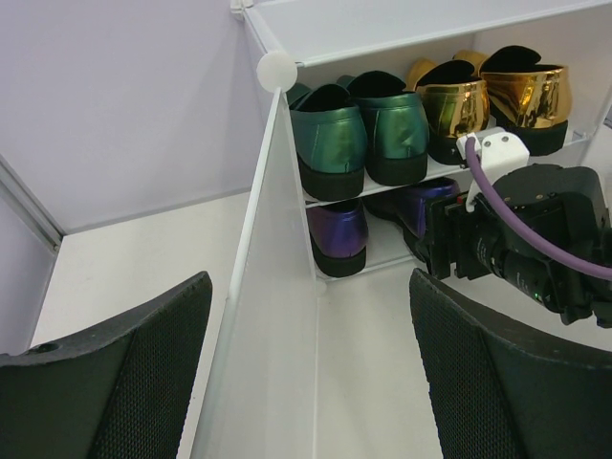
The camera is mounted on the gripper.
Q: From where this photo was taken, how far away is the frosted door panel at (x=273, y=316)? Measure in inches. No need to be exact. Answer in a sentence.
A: The frosted door panel at (x=273, y=316) sits 10 inches from the camera.
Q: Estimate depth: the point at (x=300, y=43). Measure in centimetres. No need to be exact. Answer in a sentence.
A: The camera is separated from the point at (x=300, y=43) by 39 centimetres.
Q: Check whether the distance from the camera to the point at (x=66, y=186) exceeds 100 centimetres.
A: No.
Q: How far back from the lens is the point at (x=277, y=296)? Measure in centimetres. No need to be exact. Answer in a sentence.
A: Seen from the camera, the point at (x=277, y=296) lies at a depth of 26 centimetres.
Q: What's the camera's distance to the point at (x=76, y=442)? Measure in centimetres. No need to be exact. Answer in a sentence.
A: The camera is separated from the point at (x=76, y=442) by 7 centimetres.
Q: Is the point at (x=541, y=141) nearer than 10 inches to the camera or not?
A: No.
